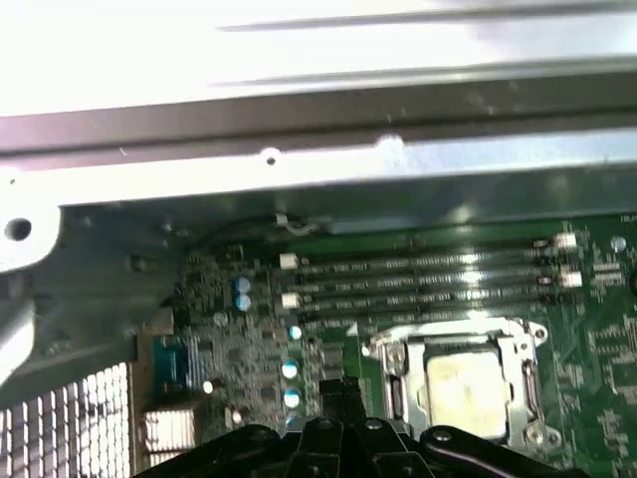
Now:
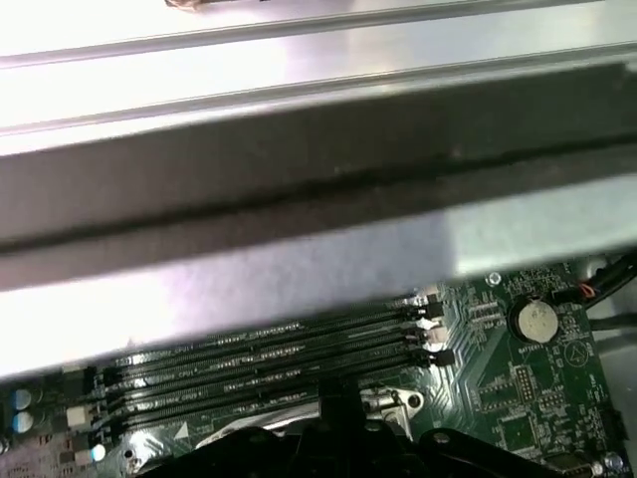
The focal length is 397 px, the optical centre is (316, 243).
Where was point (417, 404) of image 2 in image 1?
[542, 336]
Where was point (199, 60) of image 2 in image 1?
[376, 37]
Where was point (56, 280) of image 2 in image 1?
[574, 130]
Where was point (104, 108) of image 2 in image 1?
[297, 71]
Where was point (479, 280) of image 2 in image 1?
[604, 242]
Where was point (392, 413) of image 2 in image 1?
[522, 340]
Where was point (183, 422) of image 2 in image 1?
[354, 323]
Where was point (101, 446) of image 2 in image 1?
[297, 328]
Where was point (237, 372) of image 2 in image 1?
[399, 289]
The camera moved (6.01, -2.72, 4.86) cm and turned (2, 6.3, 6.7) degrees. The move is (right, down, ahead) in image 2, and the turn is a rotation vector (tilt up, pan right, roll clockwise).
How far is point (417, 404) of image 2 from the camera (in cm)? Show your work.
Same point in image 1: (542, 336)
Lens distortion: small
Without the rotation = (542, 336) rotated by (-2, -6.3, -6.7) degrees = (498, 322)
Shift in y = 322 - 404 = -82 px
Pixels from centre = 322 - 243 = 79 px
Depth = (focal length * move down - pixels from centre * move ahead) / shift = (397 * (-2.72) - 79 * 4.86) / (-82) = (-1079.84 - 383.94) / (-82) = -1463.78 / (-82) = 17.9 cm
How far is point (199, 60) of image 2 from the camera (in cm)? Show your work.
Same point in image 1: (376, 37)
Lens distortion: small
Without the rotation = (376, 37) rotated by (-2, -6.3, -6.7) degrees = (308, 53)
Shift in x = 308 - 199 = 109 px
Pixels from centre = 308 - 316 = -8 px
Depth = (focal length * move right - pixels from centre * move ahead) / shift = (397 * 6.01 - (-8) * 4.86) / 109 = (2385.97 - (-38.88)) / 109 = 2424.85 / 109 = 22.2 cm
